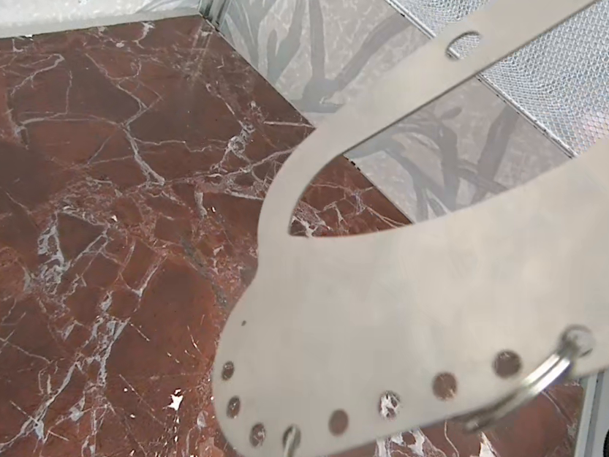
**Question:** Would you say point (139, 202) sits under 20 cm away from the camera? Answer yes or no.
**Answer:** no

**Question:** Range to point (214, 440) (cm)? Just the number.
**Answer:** 36.1

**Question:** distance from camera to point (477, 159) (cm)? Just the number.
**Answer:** 67.3

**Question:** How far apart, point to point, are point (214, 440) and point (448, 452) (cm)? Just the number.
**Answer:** 22.7

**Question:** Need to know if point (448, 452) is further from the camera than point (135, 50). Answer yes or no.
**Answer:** no

